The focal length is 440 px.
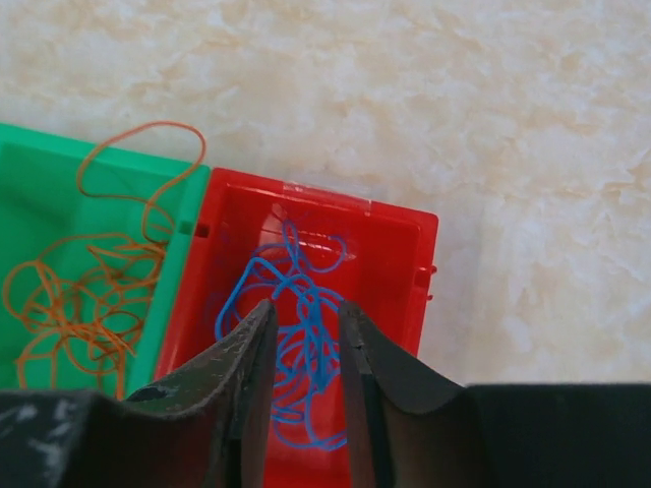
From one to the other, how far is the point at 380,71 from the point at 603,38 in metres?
0.178

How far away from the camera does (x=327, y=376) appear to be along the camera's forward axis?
27.4 centimetres

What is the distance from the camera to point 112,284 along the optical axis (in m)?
0.284

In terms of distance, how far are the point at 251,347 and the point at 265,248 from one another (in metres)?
0.191

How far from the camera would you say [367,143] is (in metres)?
0.317

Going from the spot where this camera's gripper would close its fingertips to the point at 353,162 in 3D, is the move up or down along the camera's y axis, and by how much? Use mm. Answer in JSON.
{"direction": "up", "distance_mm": 80}

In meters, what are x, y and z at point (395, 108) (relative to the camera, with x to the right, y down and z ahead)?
(0.051, -0.100, 0.324)

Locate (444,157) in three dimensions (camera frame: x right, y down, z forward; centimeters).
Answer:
(8.5, -6.2, 31.6)

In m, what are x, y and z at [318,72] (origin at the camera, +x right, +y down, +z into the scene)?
(-0.005, -0.128, 0.329)

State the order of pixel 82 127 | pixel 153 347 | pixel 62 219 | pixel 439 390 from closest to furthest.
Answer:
1. pixel 439 390
2. pixel 153 347
3. pixel 62 219
4. pixel 82 127

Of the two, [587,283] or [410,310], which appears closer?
[410,310]

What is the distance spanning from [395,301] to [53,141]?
0.198 m

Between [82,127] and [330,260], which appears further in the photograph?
[82,127]

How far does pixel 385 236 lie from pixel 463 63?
0.595ft

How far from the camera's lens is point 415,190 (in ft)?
1.016

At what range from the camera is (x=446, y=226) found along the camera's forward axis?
0.304 m

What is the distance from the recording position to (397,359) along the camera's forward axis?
9.2cm

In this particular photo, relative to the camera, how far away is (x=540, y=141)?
0.320 metres

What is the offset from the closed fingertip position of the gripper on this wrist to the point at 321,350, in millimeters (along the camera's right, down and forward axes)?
(3, 45, 127)

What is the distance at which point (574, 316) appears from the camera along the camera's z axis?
29.2 cm

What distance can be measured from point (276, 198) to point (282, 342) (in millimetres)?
100

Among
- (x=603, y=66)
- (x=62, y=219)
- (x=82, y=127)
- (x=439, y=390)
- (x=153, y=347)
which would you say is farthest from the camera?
(x=603, y=66)

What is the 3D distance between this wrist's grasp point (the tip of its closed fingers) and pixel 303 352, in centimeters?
13.7

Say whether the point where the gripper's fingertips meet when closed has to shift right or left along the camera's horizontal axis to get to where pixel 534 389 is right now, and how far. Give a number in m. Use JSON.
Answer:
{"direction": "right", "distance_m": 0.022}

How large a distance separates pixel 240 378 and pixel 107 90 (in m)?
0.312

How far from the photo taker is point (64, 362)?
0.274 m

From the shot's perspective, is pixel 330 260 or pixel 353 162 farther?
pixel 353 162
